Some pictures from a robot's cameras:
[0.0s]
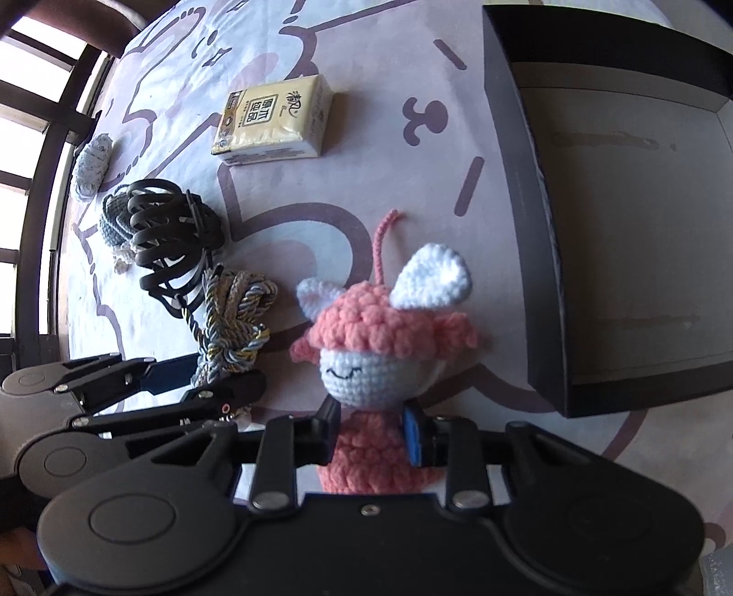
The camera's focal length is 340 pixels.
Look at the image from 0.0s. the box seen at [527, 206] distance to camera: 0.124 metres
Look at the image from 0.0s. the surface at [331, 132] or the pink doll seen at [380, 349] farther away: the surface at [331, 132]
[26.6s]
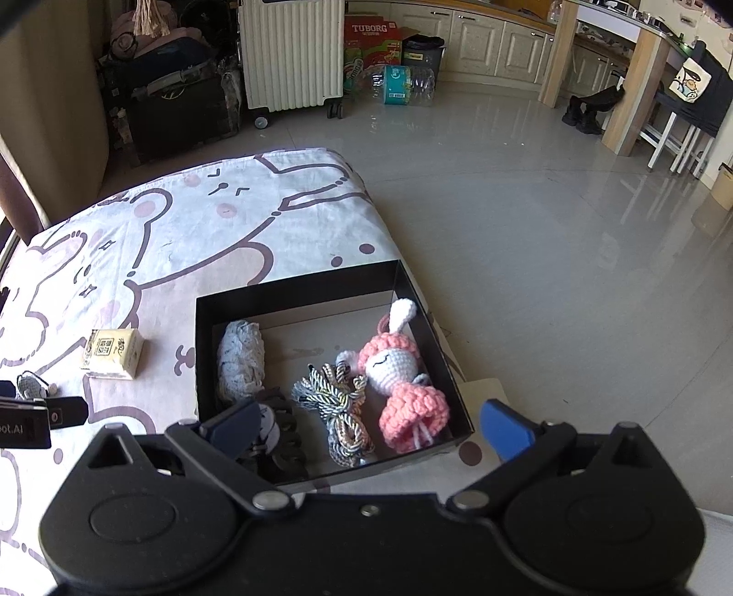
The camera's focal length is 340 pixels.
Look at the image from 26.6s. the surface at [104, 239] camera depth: 0.437 metres
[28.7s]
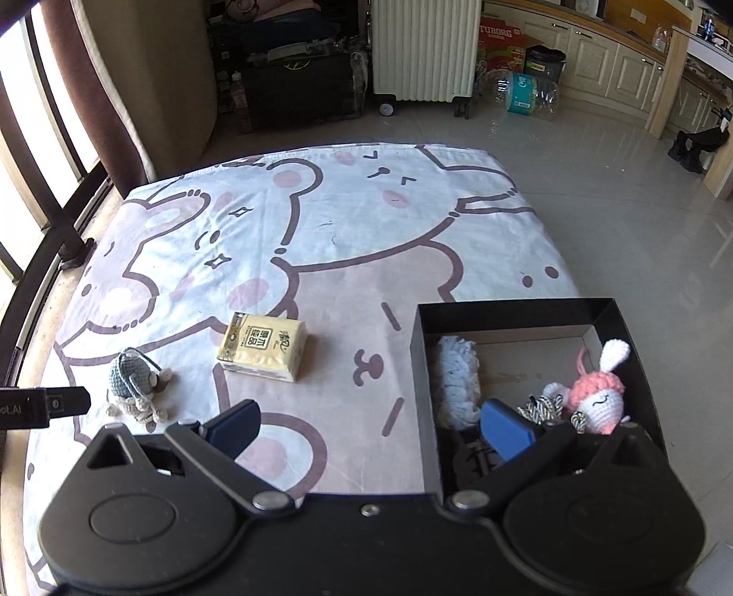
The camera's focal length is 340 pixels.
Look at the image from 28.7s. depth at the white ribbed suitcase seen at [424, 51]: 0.844 metres
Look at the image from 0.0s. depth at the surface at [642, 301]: 0.140 metres
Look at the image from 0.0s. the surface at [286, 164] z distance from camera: 0.202 metres
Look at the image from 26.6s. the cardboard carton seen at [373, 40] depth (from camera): 1.107 metres
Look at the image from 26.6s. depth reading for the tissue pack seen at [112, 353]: 0.289 metres
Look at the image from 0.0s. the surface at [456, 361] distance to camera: 0.171 metres
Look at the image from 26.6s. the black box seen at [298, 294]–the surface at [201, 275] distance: 0.163 metres
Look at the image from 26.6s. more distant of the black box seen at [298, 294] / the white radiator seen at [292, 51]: the white radiator
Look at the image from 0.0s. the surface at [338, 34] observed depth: 0.197 metres
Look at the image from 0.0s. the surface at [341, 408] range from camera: 0.130 metres
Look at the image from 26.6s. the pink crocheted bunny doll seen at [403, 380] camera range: 0.279 metres
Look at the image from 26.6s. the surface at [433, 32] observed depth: 1.275 metres
